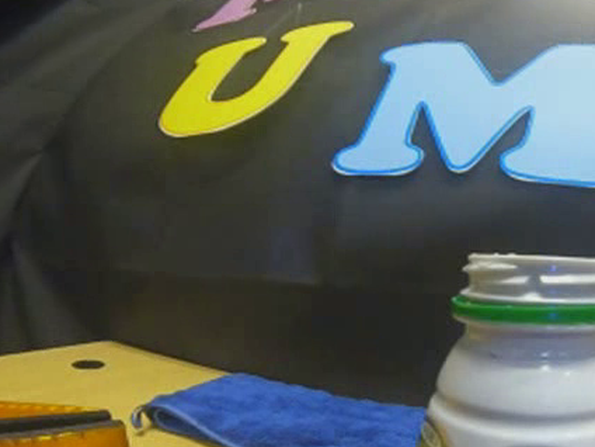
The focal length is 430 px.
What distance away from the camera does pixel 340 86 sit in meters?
0.555

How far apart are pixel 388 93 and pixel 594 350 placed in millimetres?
493

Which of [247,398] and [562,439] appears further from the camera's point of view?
[247,398]

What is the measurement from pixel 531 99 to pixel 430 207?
19.0cm

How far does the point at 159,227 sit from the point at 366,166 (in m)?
0.410

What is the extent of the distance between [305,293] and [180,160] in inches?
15.59

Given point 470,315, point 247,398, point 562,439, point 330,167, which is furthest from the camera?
point 330,167

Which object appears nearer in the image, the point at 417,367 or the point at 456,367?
the point at 456,367

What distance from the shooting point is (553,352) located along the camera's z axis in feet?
0.252

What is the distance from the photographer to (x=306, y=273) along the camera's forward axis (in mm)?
530

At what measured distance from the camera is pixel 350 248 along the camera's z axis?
50.2 cm

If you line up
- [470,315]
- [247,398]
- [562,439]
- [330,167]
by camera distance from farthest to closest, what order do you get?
[330,167] → [247,398] → [470,315] → [562,439]

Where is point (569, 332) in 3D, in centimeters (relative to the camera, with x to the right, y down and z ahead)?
(5.9, 2.5, 7.5)

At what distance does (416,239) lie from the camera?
461 mm

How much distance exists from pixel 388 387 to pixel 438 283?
0.151 m

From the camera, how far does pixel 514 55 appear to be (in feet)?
1.458

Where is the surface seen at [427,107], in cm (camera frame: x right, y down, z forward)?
(13.6, -16.6, 48.5)

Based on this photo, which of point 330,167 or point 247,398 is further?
point 330,167

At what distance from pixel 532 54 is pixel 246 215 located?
43.5 centimetres

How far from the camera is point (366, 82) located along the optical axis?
0.535m

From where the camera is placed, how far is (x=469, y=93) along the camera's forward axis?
0.459 meters

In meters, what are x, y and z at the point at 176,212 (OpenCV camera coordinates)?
(-0.218, -0.040, 0.703)

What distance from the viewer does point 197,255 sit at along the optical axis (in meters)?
0.649
